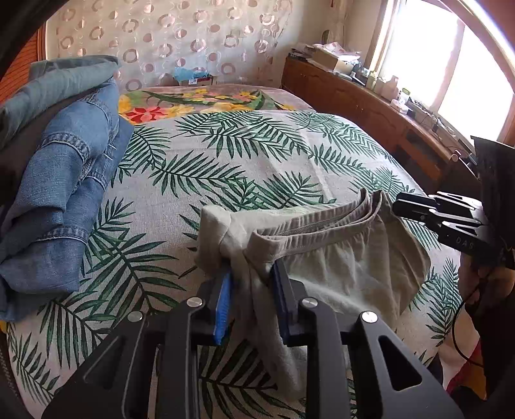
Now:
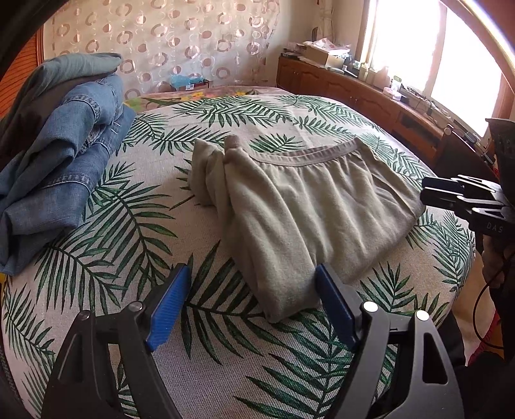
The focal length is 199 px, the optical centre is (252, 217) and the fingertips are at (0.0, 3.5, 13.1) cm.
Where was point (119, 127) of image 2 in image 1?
[114, 151]
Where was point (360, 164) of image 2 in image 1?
[380, 234]
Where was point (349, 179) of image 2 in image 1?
[367, 252]
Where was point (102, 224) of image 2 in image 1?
[105, 284]
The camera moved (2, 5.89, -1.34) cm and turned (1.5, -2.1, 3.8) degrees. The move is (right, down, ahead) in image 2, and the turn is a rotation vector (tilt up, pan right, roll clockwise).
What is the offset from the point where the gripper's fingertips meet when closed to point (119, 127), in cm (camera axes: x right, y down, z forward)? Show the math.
Same point in image 1: (114, 151)
Lens distortion: too large to triangulate
Depth by eye: about 20.2 cm
Right of the camera: about -17.8 cm
Down from the camera: about -12.0 cm
From the fingertips = (right, down, depth) - fingertips = (-17.8, -12.0, 20.2) - (0.0, 3.5, 13.1) = (-17.8, -15.5, 7.1) cm
Would closing now pinch that exact spot? no
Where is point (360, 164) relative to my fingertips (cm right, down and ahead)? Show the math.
Same point in image 1: (380, 234)
Lens distortion: too large to triangulate
Depth by eye: about 18.3 cm
Right of the camera: about 11.4 cm
Down from the camera: about -5.6 cm
From the fingertips = (right, down, depth) - fingertips = (11.4, -5.6, 18.3) - (0.0, 3.5, 13.1) = (11.4, -9.1, 5.2) cm
Would closing now pinch that exact spot? no
